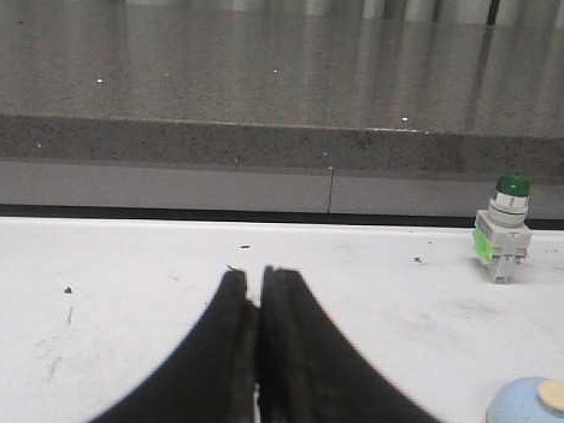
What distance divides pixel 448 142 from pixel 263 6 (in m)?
0.690

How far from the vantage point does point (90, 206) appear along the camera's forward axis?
0.531m

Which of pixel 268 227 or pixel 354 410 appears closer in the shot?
pixel 354 410

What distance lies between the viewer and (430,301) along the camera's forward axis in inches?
17.79

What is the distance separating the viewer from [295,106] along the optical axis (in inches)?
21.83

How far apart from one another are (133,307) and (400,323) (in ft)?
0.618

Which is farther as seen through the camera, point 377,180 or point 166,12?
point 166,12

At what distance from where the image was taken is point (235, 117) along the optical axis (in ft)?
1.682

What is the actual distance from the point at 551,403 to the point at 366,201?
269 millimetres

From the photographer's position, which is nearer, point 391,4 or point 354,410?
point 354,410

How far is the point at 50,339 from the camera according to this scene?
1.250ft

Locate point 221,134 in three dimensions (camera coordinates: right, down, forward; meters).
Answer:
(-0.052, -0.066, 0.500)

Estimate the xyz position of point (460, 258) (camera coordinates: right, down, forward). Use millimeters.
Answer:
(152, 40, 513)

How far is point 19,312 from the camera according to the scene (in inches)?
15.86

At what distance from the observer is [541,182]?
54.6 centimetres

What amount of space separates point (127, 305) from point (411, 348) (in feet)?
0.648

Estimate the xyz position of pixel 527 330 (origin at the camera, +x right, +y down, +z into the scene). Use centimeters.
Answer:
(17.3, 8.4, 43.1)

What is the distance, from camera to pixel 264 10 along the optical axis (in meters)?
1.103

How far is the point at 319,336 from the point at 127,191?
0.458 m

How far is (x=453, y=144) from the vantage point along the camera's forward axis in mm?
519

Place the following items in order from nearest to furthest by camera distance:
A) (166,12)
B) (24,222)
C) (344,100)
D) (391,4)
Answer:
(24,222) → (344,100) → (166,12) → (391,4)

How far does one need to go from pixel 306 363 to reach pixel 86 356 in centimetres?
32.1

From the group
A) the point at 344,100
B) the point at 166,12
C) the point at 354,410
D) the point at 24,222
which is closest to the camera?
the point at 354,410
